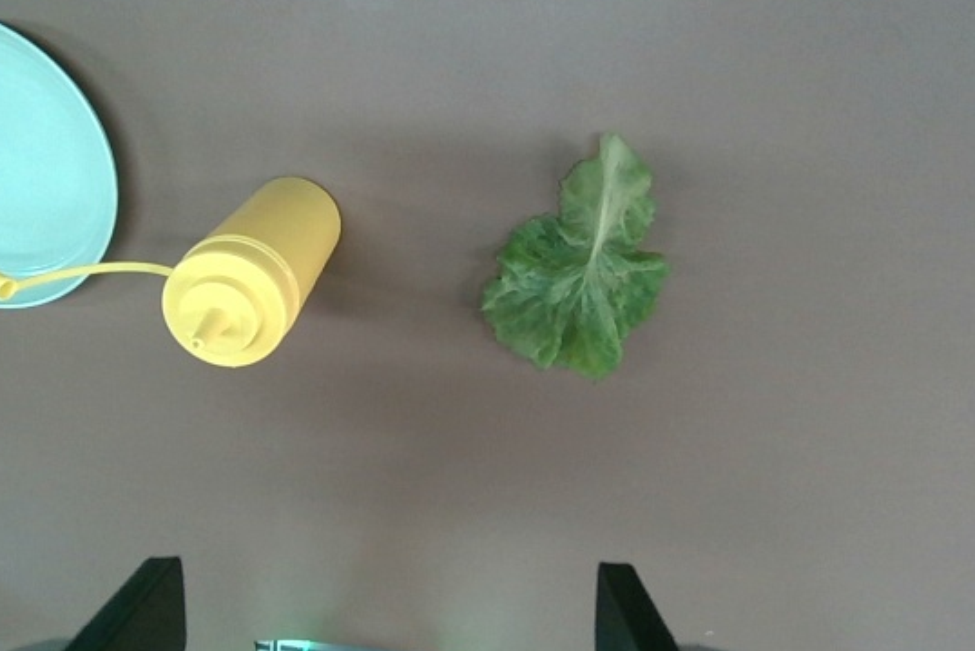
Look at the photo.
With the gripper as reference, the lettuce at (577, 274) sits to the right.
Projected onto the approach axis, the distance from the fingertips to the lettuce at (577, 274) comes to 321 millimeters.
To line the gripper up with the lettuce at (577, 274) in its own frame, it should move 105 millimeters right and 57 millimeters up.
